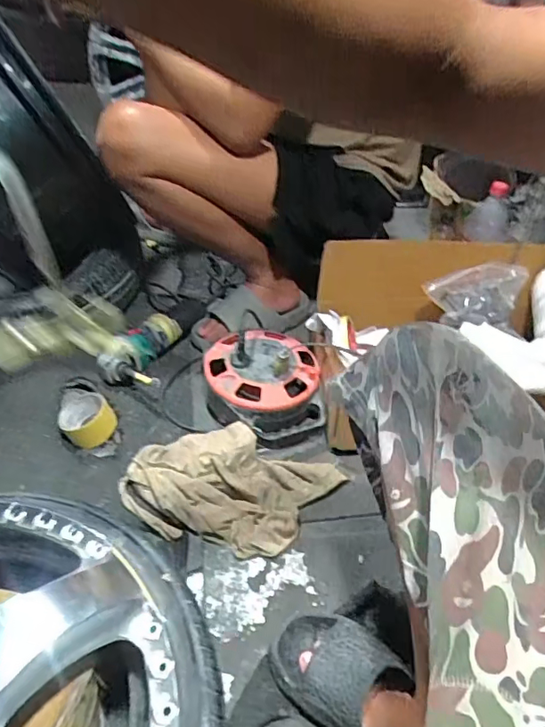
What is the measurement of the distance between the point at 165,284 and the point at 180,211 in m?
0.340

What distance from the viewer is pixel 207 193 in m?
0.943

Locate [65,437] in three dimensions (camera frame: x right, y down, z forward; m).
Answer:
(-0.352, 0.126, 0.900)

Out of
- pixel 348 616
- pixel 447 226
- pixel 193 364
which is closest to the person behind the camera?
pixel 348 616

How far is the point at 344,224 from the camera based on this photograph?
1040mm

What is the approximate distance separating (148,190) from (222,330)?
0.326m

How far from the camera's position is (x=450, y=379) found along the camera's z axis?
1.466 feet

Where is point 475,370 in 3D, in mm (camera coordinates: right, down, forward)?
(176, 6, 458)

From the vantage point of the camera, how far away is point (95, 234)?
1094 millimetres

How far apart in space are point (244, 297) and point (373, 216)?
311 millimetres

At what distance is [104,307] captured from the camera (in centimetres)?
106.2

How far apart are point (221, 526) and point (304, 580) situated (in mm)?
140

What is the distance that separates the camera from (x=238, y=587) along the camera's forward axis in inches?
28.43

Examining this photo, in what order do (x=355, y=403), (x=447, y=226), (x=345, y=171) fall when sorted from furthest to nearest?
(x=447, y=226), (x=345, y=171), (x=355, y=403)

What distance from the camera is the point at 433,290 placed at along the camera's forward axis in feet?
3.079

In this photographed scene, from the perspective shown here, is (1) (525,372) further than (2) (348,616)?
Yes

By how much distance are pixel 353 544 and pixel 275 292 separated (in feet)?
1.803

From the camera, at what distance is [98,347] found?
3.543ft

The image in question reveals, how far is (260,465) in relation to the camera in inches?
33.47

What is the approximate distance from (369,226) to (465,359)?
655 millimetres

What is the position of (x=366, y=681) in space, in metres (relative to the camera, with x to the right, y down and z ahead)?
(0.102, 0.343, 0.573)

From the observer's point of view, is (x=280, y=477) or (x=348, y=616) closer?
(x=348, y=616)

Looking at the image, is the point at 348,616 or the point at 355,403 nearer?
the point at 355,403
